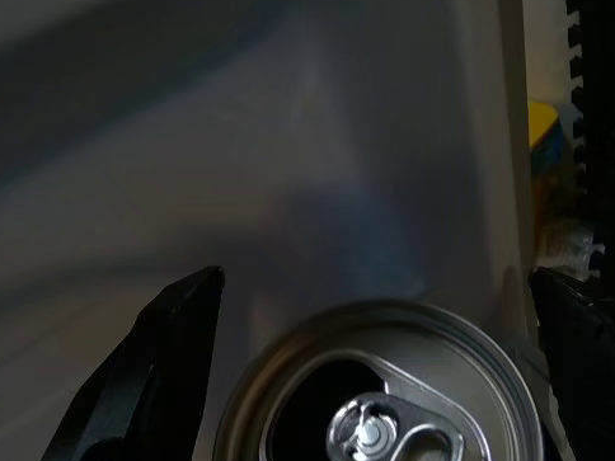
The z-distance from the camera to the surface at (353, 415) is 8.9 cm.
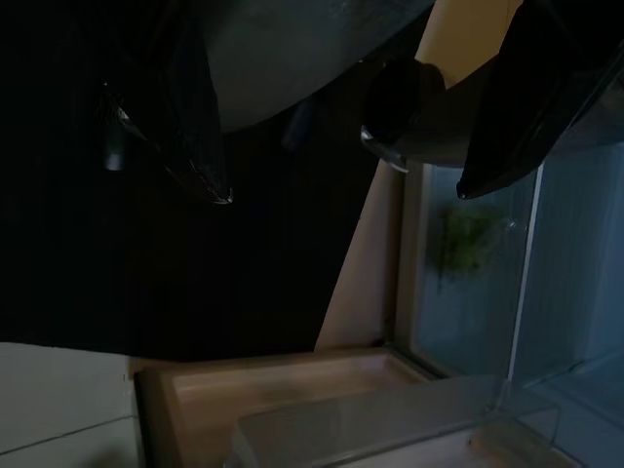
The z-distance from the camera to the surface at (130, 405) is 63.2 cm.
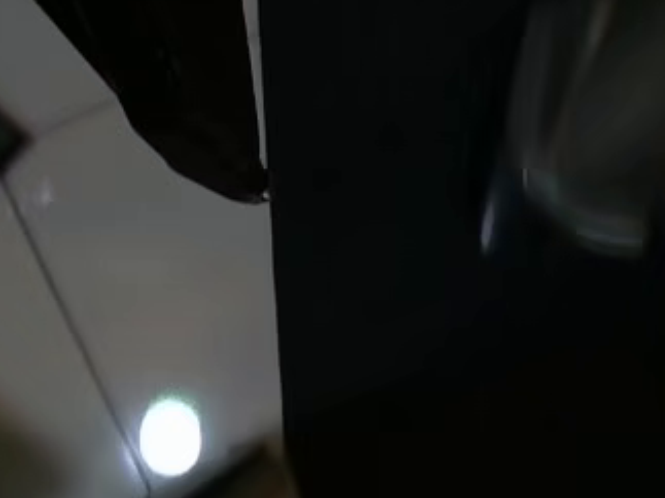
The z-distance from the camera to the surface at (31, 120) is 72.6 cm.
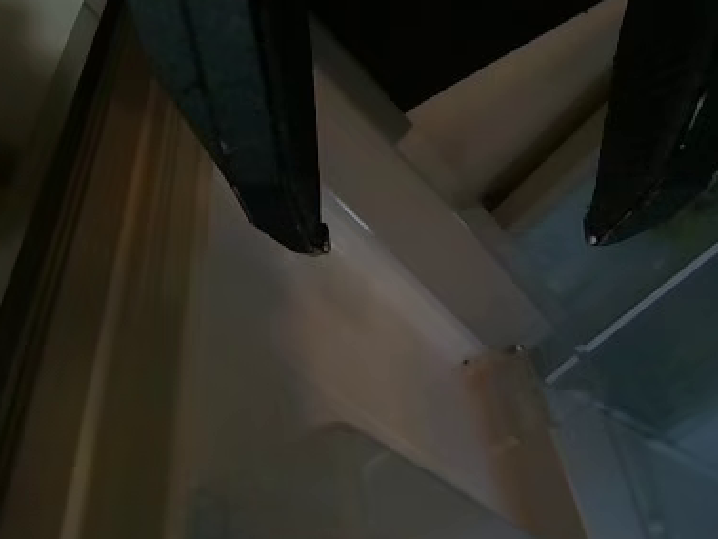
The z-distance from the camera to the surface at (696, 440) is 92.9 cm.
